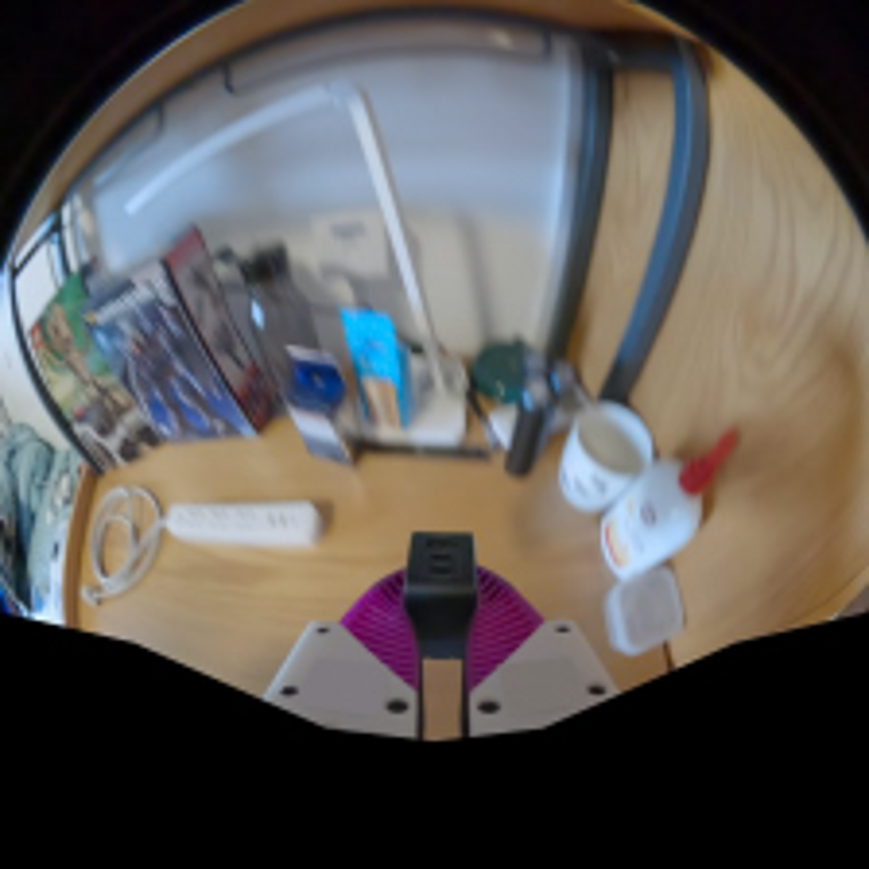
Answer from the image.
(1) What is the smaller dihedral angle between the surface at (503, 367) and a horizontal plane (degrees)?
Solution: 3
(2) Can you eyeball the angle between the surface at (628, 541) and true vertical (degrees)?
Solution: 0
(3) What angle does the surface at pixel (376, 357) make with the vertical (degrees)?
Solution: 2
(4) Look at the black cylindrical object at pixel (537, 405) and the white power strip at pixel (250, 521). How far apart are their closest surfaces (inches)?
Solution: 8.4
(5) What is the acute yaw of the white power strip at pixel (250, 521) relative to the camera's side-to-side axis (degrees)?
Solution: 5
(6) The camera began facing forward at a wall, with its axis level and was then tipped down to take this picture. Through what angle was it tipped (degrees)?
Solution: 53
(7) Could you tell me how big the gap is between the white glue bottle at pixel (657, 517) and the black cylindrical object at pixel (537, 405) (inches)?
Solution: 3.8
